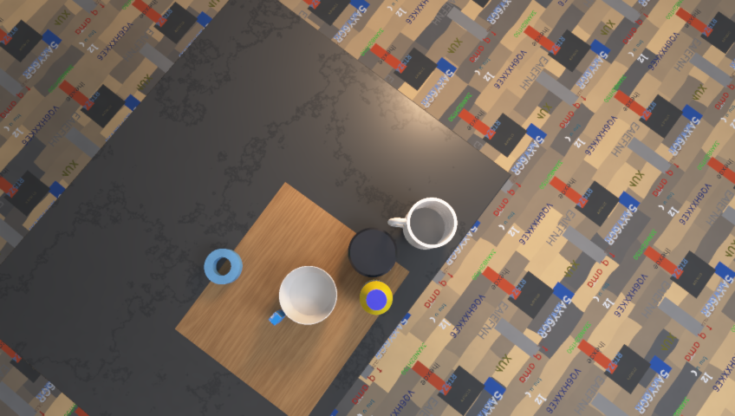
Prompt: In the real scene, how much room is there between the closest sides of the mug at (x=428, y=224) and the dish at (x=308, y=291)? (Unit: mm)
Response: 131

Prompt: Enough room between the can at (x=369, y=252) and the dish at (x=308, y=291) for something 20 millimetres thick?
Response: yes

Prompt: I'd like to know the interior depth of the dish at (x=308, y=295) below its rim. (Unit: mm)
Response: 35

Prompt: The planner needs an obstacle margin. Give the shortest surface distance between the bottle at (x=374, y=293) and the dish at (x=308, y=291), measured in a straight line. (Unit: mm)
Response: 38

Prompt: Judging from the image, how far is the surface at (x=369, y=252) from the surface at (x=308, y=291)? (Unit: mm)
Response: 129

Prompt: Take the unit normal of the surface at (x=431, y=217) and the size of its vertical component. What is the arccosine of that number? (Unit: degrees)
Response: 0

